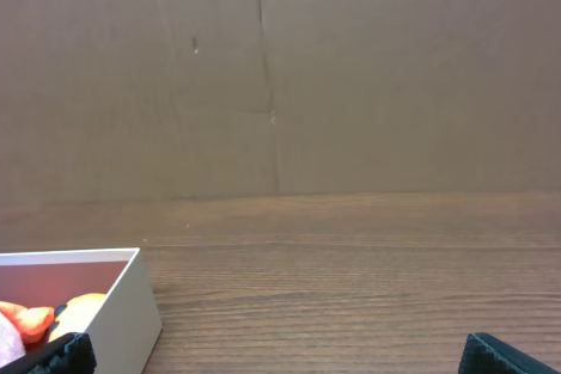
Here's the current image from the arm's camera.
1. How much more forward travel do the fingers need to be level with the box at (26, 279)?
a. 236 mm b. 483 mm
a. 236 mm
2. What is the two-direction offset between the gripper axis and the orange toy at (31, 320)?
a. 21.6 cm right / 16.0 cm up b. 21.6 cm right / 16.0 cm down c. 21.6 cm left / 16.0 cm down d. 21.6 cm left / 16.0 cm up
c. 21.6 cm left / 16.0 cm down
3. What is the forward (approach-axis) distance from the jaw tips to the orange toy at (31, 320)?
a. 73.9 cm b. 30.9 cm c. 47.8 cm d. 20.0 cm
d. 20.0 cm
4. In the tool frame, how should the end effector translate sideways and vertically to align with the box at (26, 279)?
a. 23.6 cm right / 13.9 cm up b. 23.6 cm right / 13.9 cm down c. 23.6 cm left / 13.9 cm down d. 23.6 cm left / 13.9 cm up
c. 23.6 cm left / 13.9 cm down
